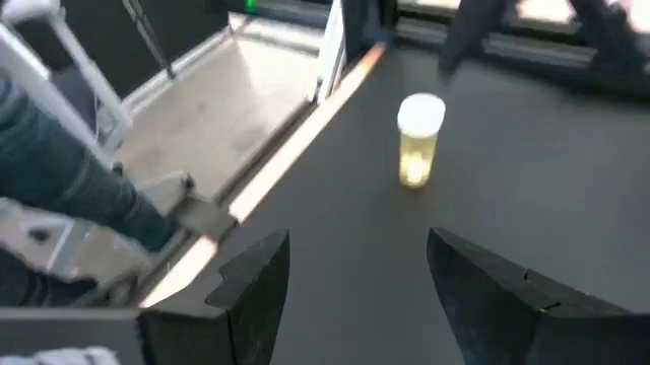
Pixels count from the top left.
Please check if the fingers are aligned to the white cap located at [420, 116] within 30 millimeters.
Nope.
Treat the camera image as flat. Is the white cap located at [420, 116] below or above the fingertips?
Above.
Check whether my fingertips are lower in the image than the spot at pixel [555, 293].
Nope.
